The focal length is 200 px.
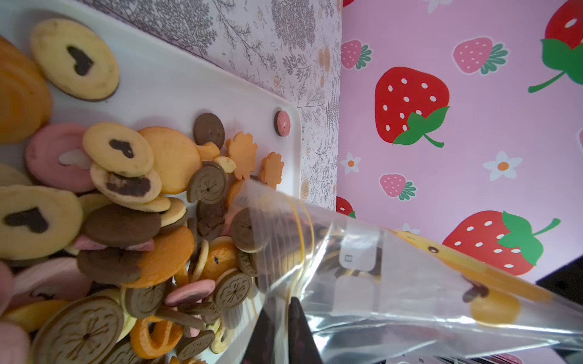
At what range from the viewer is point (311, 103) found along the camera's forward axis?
14.97 inches

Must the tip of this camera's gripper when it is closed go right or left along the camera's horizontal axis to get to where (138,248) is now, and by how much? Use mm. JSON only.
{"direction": "left", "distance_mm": 77}

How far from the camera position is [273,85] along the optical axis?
263mm

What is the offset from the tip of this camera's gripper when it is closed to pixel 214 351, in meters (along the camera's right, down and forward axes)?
(-0.066, 0.094, 0.099)

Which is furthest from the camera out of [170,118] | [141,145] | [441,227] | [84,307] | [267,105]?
[441,227]

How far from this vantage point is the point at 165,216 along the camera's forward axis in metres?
0.127

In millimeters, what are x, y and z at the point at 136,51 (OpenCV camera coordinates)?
(-90, -78, 124)

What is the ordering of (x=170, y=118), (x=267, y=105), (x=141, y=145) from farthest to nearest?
(x=267, y=105), (x=170, y=118), (x=141, y=145)

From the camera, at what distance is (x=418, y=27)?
495 mm

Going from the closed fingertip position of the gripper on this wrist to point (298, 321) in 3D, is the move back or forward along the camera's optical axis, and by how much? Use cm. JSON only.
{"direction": "back", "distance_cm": 1.9}

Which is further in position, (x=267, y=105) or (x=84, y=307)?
(x=267, y=105)

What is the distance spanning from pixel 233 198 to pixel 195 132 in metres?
0.063

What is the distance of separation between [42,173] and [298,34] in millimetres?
331

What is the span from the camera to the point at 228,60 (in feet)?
0.632

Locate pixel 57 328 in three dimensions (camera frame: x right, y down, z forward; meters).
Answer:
(-0.097, 0.056, 0.087)

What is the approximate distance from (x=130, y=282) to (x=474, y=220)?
704 mm

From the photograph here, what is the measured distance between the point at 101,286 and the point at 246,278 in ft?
0.317

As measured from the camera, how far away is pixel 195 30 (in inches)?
6.28

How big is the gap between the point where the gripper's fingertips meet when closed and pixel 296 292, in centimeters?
1.0

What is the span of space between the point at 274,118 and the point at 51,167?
0.695ft

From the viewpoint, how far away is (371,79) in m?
0.564

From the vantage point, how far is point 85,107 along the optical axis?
105 mm

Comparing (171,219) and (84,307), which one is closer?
(84,307)

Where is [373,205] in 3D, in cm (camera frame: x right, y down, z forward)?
(27.9, 4.8, 63.5)

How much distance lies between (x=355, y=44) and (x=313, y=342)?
68.1cm

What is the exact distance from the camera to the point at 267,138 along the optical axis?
0.838ft
